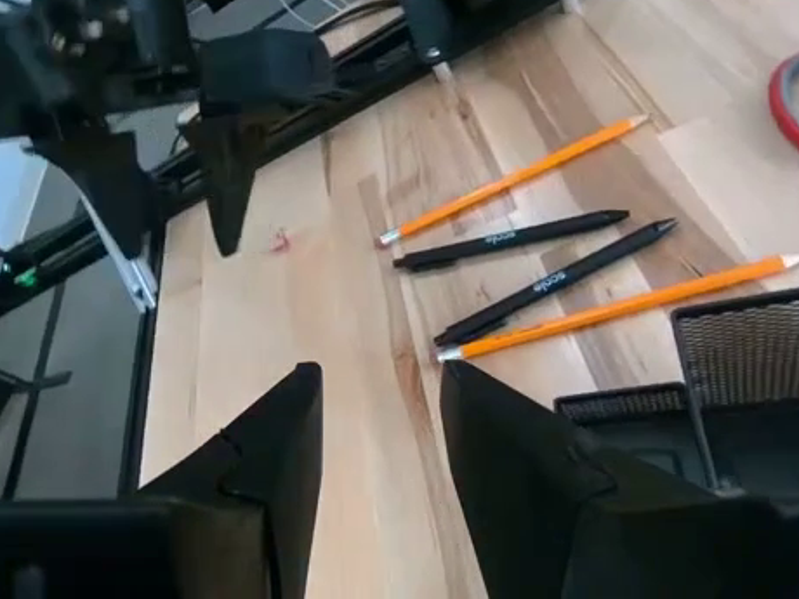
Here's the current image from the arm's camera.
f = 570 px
Is the orange pencil @ x=751, y=271 right or left of the gripper's fingertips from this viewpoint?
right
The organizer @ x=763, y=427 stays where it is. Does the orange pencil @ x=751, y=271 need to move up or down in the image to get there?
down
Would you say my fingertips are to the left of the organizer @ x=763, y=427? (yes/no)
yes
